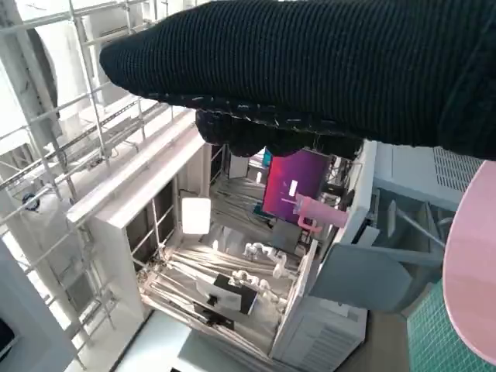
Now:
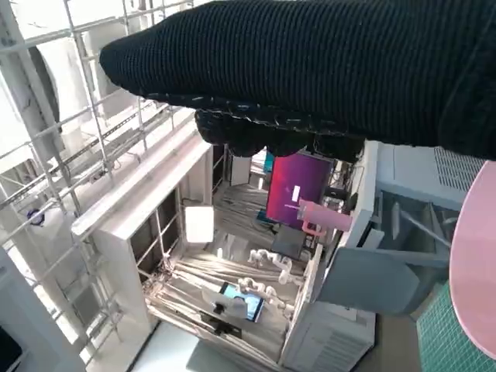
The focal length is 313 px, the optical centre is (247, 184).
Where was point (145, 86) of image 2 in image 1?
on the gripper
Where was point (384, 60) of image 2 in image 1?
on the gripper
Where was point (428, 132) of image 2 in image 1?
on the gripper
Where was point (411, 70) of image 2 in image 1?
on the gripper
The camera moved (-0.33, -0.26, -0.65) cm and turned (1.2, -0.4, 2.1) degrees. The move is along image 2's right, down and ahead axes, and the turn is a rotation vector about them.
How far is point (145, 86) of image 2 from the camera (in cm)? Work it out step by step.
In image 1: it moves with the camera, so can't triangulate
Depth ≈ 8.0 cm
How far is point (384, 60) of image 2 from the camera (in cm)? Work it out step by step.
In image 1: it moves with the camera, so can't triangulate
Depth ≈ 5.7 cm
